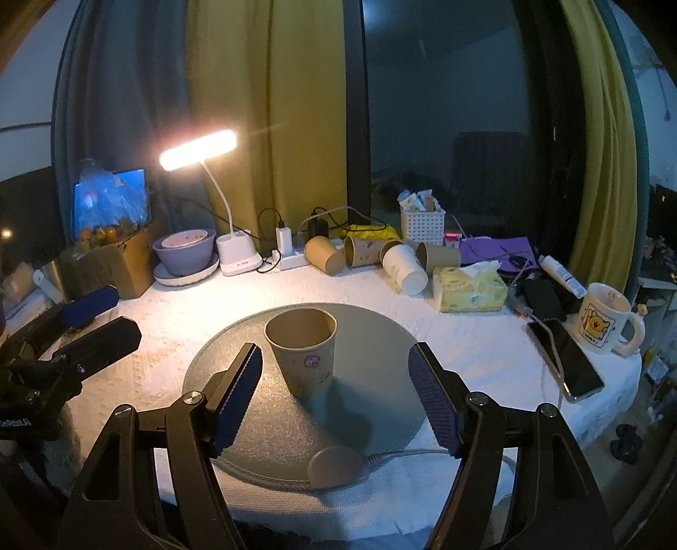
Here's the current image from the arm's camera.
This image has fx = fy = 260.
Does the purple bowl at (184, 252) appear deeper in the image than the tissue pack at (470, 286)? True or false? true
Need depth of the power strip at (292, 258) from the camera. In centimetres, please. Around 60.2 centimetres.
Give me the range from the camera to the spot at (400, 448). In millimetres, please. I'd say 206 millimetres.
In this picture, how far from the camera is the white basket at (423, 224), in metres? Looks like 0.580 metres.
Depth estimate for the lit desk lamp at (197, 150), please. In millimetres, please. Roughly 397 millimetres.
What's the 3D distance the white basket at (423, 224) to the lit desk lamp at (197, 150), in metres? The distance is about 0.512 metres.
